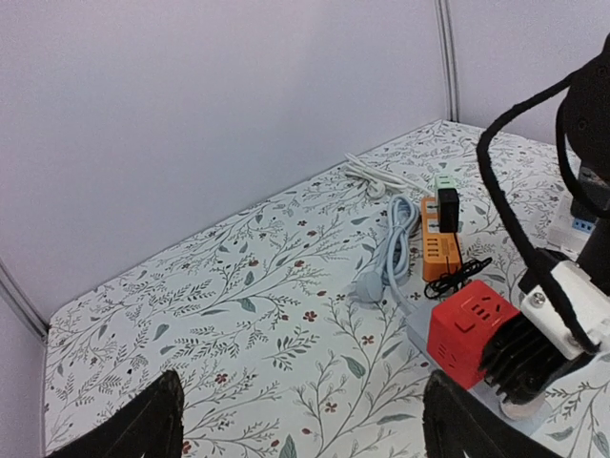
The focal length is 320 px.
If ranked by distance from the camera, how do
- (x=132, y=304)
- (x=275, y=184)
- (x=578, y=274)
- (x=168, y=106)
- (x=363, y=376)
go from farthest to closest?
(x=275, y=184) → (x=168, y=106) → (x=132, y=304) → (x=363, y=376) → (x=578, y=274)

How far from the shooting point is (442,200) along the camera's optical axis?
0.382 meters

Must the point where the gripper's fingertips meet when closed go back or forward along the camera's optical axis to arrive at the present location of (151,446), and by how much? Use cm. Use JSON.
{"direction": "back", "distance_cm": 2.0}

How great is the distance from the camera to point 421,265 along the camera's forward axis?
1.336 ft

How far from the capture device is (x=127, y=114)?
0.466 m

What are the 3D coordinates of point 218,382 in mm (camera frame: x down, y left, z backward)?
(173, 92, -322)

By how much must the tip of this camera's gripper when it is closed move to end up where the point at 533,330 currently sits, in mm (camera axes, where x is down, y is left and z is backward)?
(-7, -98, -17)

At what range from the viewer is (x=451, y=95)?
86.6cm

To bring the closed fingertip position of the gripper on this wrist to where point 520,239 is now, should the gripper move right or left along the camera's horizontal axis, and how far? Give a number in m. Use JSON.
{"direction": "right", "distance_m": 0.086}

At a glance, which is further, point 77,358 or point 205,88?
point 205,88

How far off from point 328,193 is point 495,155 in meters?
0.393

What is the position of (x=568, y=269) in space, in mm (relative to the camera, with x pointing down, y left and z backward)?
(23, -140, -130)

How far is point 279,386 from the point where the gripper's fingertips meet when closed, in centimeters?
24.3

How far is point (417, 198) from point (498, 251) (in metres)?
0.187

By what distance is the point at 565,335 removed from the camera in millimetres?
97

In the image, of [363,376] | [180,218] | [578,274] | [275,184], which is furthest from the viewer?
[275,184]

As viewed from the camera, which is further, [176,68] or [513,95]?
[513,95]

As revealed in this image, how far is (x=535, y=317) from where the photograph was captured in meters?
0.111

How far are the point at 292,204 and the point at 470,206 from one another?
327 millimetres

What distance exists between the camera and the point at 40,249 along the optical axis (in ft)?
1.467

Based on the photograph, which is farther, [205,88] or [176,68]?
[205,88]

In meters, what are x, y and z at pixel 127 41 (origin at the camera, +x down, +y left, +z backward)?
(-0.297, 0.284, -0.417)

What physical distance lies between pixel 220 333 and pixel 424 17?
2.934 ft

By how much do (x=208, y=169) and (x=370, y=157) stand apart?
371mm

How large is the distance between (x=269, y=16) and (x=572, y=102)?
0.572 m

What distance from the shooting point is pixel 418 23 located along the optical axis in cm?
71.9

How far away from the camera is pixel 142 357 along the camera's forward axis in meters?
0.370
